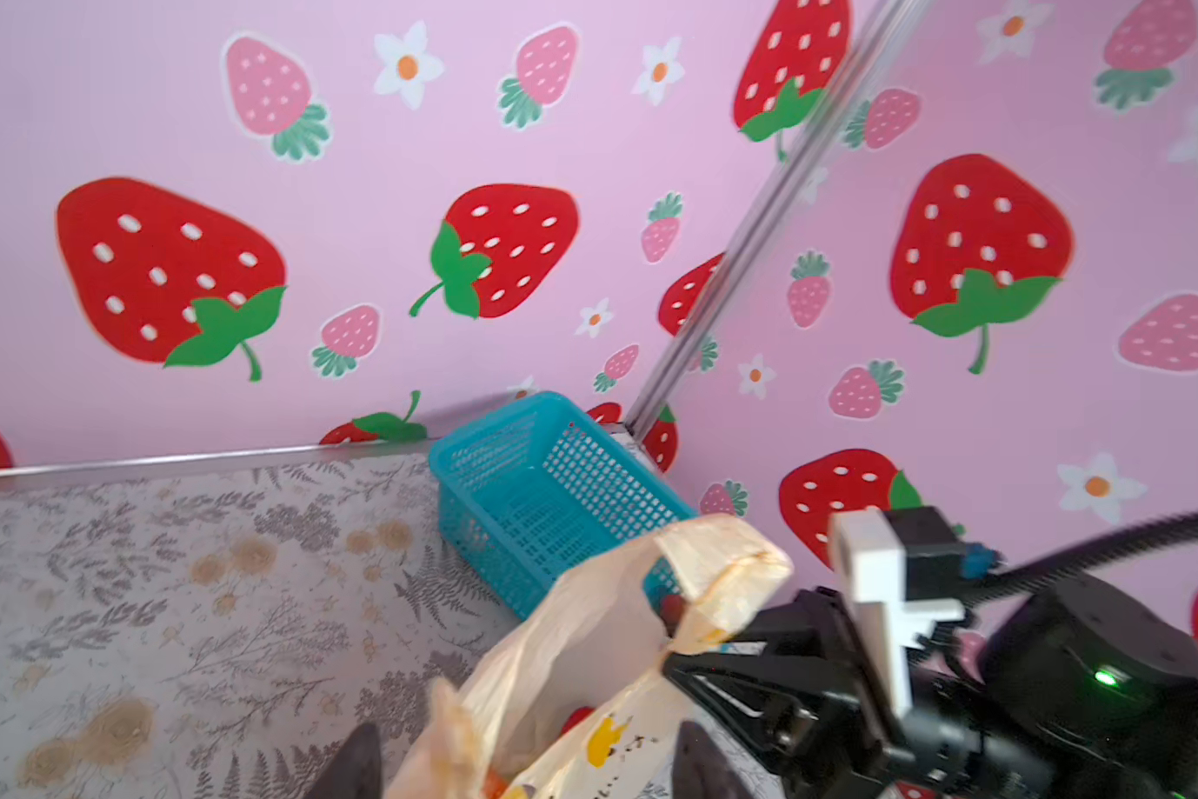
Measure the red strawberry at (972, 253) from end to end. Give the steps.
Physical span ≈ 17.4 cm
Endpoints: (911, 200), (1035, 308)
Span in pixels = √((1035 - 911)² + (308 - 200)²) = 164 px
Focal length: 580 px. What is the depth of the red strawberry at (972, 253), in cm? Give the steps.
Distance from the camera = focal length × physical span / span in pixels = 580 × 17.4 / 164 = 61.5 cm
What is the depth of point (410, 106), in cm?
52.6
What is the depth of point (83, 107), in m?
0.42
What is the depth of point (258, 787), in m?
0.45
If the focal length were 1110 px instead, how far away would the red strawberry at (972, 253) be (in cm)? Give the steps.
Distance from the camera = focal length × physical span / span in pixels = 1110 × 17.4 / 164 = 117.8 cm
